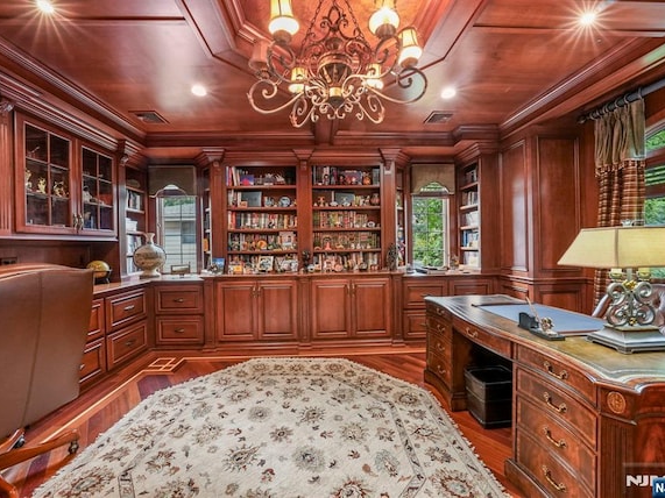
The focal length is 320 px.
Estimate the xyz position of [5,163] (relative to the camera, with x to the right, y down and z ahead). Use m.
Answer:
(-2.52, -0.66, 2.41)

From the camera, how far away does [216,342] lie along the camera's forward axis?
390 cm

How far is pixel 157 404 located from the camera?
2.56 meters

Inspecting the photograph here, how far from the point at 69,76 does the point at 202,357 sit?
297cm

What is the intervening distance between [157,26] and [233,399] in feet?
8.96

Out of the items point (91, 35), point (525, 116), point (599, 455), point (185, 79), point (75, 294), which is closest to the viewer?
point (599, 455)

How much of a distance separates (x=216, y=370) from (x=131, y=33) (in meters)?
2.95

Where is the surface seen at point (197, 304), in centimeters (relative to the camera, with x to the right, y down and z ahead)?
(-167, 68, 393)

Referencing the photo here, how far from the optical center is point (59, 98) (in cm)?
273

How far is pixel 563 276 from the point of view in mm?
3541

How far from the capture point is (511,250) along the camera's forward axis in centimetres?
394

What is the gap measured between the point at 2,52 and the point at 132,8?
1.22 m

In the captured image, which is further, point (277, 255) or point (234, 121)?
point (277, 255)

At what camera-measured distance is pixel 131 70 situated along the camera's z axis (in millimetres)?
2510

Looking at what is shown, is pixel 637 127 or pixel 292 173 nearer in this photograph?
pixel 637 127

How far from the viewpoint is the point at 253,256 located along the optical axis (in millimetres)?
4357

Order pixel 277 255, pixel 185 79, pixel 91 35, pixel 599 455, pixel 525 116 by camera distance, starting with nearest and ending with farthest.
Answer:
pixel 599 455, pixel 91 35, pixel 185 79, pixel 525 116, pixel 277 255

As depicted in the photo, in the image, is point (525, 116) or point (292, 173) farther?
point (292, 173)

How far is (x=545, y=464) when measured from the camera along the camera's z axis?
1.55 m

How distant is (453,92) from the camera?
3048 mm

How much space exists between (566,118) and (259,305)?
13.0ft

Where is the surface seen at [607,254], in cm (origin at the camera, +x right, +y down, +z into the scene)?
(118, 2, 143)

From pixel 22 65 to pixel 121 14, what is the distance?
1.17 m
